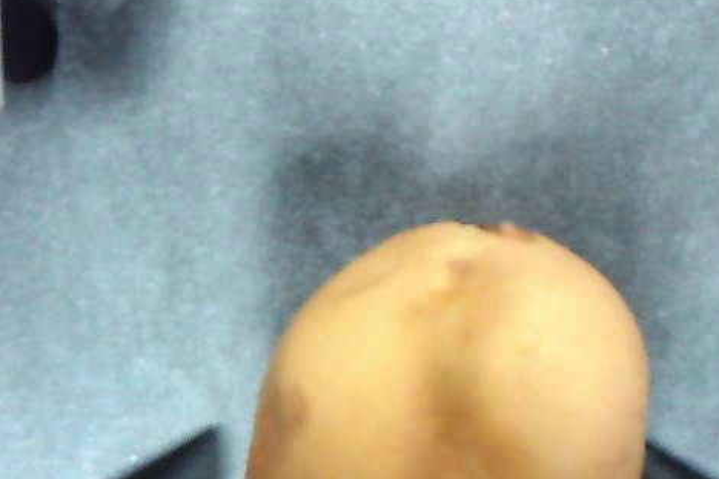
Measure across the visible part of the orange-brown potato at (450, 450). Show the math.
Actual size ≈ 5.7 cm
Endpoints: (251, 450), (644, 450)
Size in the image = 644 − 251 = 393 px
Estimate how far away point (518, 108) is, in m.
0.14
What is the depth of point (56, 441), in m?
0.16
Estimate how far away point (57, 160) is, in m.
0.15
